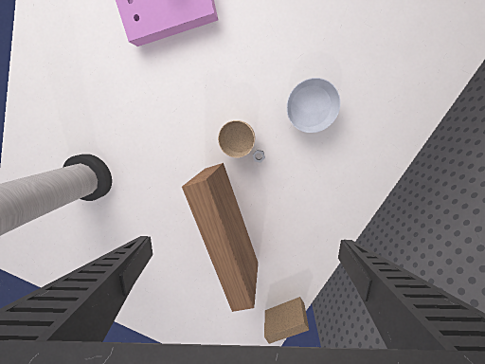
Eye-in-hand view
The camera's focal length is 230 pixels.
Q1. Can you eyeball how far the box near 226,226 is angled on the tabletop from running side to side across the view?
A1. 72 deg

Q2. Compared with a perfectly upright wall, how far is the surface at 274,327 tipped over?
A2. 1 deg

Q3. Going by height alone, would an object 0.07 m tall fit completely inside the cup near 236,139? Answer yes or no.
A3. no

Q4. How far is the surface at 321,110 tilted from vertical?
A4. 90 deg

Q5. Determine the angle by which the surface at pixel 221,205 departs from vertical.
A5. 1 deg

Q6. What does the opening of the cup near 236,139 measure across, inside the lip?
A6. 0.05 m

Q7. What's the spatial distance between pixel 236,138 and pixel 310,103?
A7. 0.13 m

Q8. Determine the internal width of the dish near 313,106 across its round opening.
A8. 0.08 m

